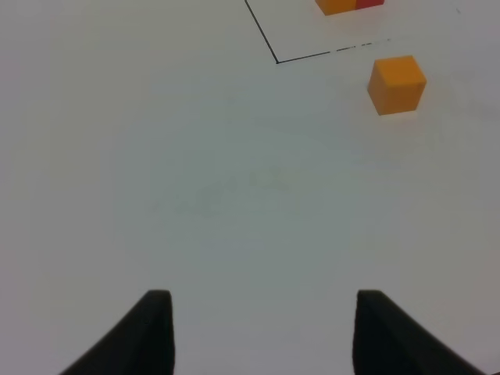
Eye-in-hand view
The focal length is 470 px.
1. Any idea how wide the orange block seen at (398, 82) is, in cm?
5.8 cm
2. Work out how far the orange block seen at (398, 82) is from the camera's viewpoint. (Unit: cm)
43.7 cm
